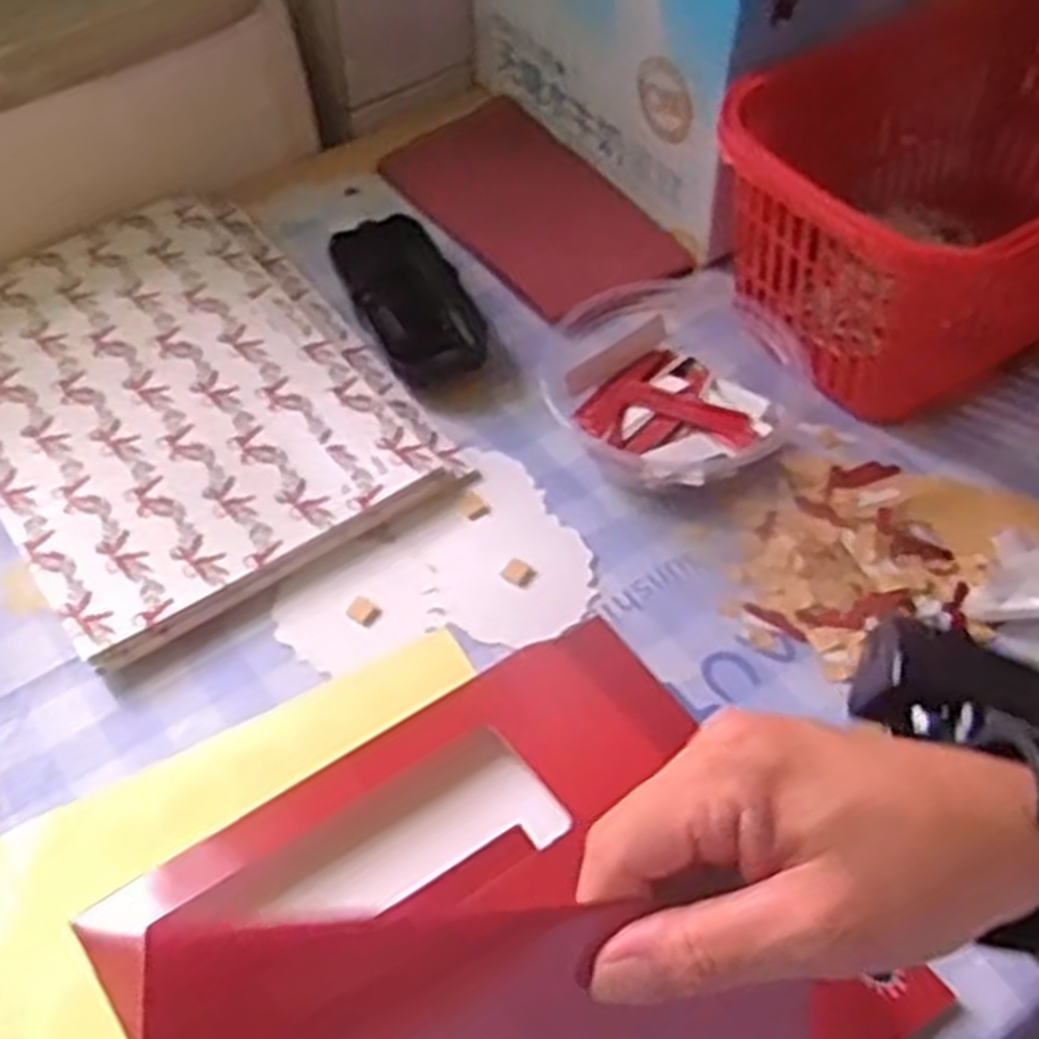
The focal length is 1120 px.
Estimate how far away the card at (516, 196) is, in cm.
62.3
